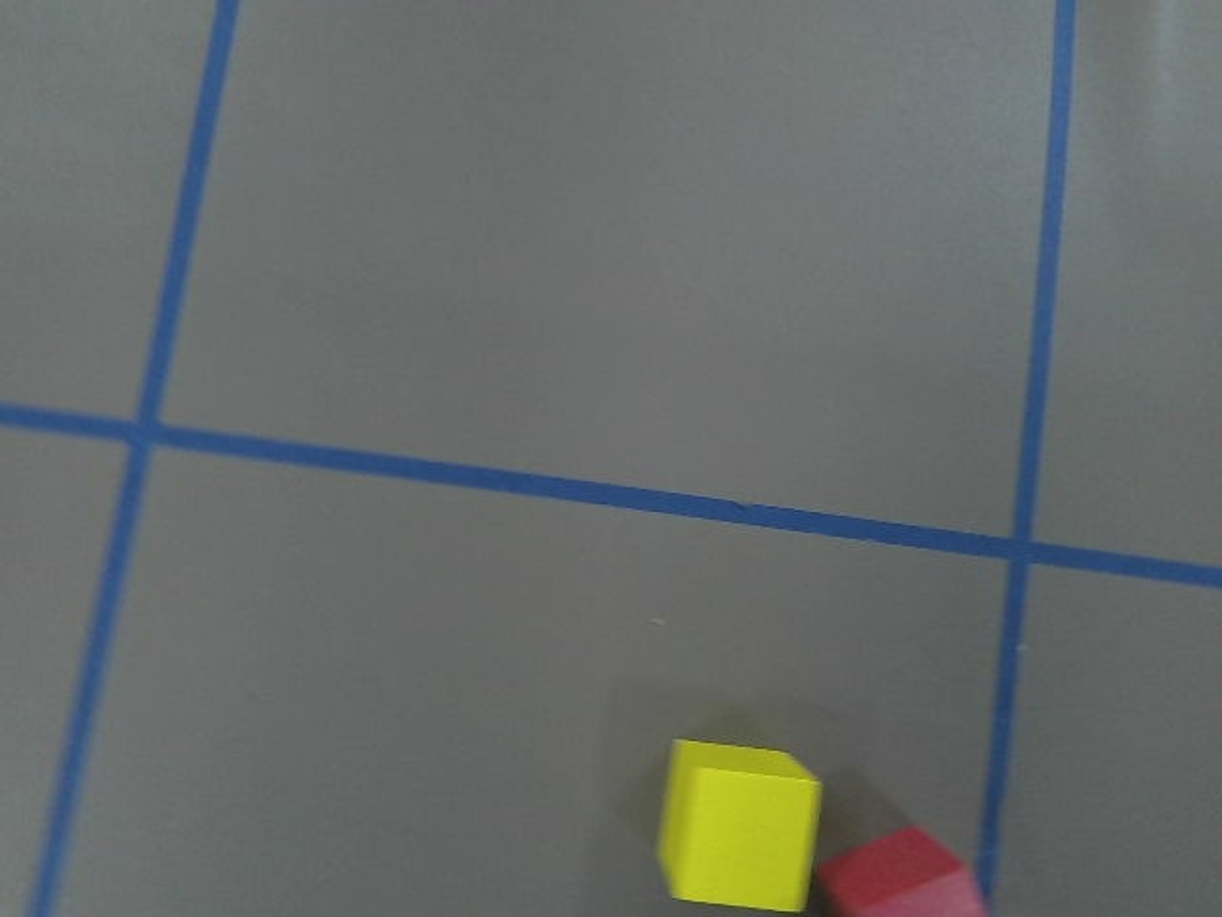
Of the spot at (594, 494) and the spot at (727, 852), the spot at (727, 852) is higher.
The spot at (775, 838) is 5.2 cm above the table.
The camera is 40.1 cm above the table.
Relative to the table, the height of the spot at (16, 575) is 0.0 cm.
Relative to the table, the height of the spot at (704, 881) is 5.2 cm.
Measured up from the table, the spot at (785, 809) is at 5.2 cm.
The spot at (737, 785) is 5.3 cm above the table.
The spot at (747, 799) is 5.3 cm above the table.
